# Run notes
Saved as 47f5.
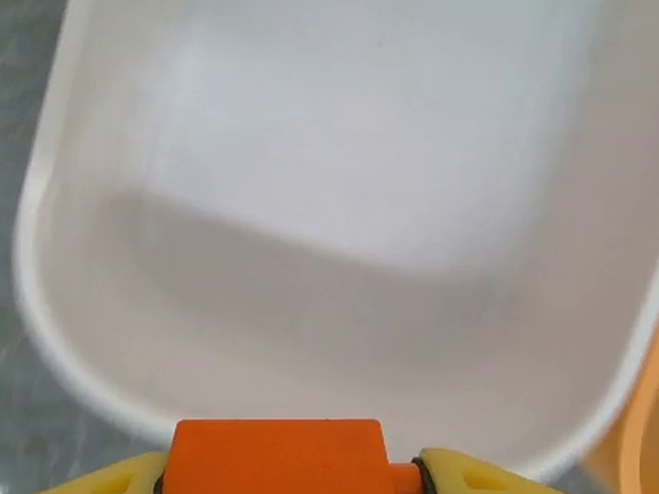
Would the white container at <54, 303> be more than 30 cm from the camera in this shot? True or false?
False
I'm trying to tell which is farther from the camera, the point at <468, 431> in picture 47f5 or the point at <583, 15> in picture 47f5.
The point at <583, 15> in picture 47f5
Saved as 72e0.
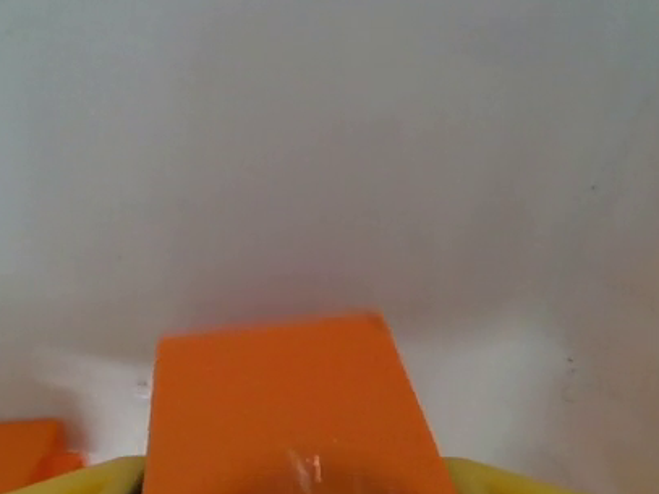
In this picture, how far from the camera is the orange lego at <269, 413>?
8.2 cm
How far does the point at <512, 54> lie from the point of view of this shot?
9.8 cm
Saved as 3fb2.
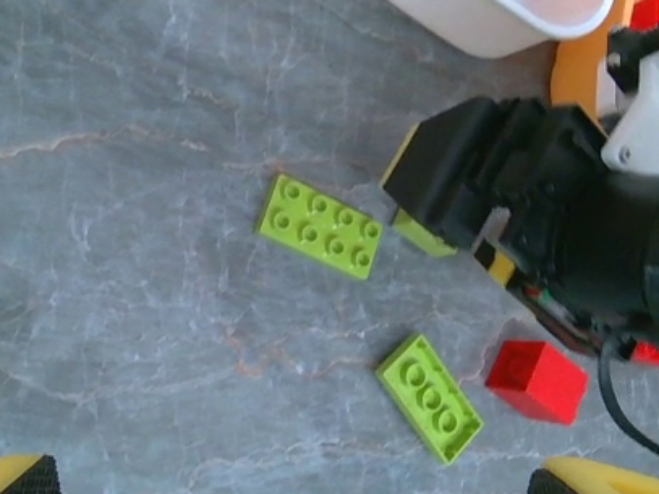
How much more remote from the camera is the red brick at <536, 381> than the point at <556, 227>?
10.3 cm
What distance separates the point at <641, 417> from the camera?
43.1 cm
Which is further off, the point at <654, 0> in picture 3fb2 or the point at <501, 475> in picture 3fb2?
The point at <654, 0> in picture 3fb2
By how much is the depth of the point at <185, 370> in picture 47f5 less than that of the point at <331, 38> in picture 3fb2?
16.6 cm
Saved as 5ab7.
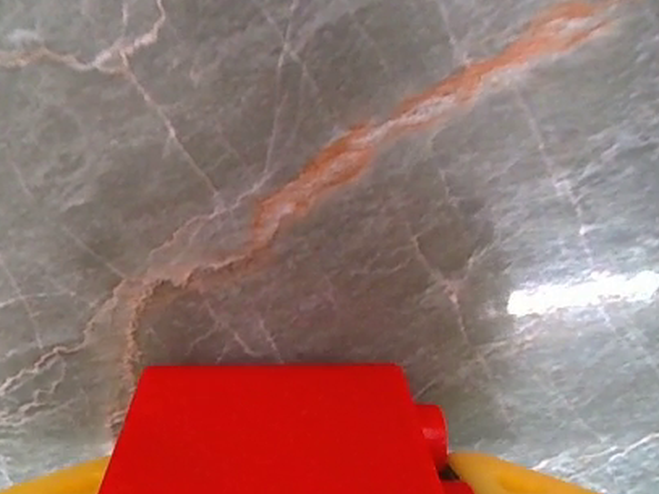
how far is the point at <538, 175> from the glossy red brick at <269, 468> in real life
5.3 cm
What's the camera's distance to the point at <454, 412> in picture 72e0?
11.4 cm
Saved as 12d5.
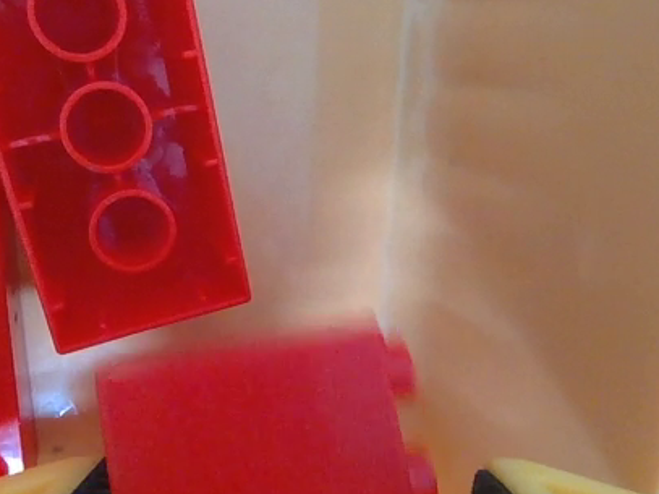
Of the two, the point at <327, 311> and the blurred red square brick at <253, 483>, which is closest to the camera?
The blurred red square brick at <253, 483>
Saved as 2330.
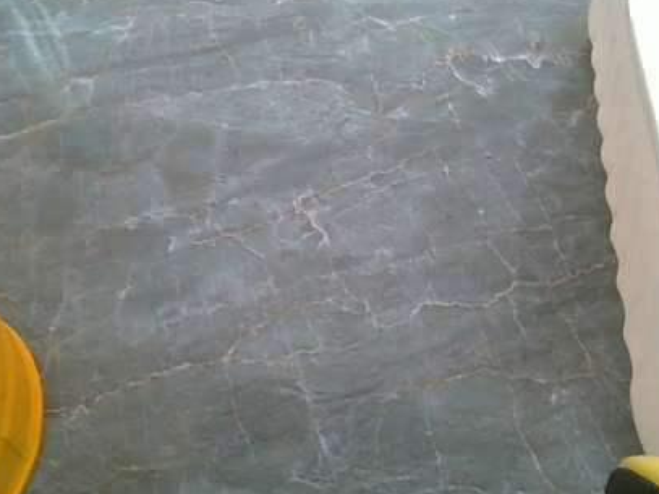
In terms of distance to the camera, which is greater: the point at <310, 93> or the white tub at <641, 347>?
The point at <310, 93>
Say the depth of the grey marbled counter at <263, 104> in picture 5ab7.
8.5 cm
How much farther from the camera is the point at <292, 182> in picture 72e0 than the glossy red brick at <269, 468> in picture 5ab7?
2.5 cm
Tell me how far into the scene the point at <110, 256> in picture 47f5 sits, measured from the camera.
20.2 cm
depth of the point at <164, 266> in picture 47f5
21.1 cm
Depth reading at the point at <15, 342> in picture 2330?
17.4 cm
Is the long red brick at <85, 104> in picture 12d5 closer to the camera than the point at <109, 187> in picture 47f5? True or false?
True
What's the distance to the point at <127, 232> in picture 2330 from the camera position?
20.5 cm
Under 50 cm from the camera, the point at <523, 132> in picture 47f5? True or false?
True
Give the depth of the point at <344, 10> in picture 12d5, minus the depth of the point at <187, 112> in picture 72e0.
2.3 cm
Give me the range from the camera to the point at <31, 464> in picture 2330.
15.8 cm
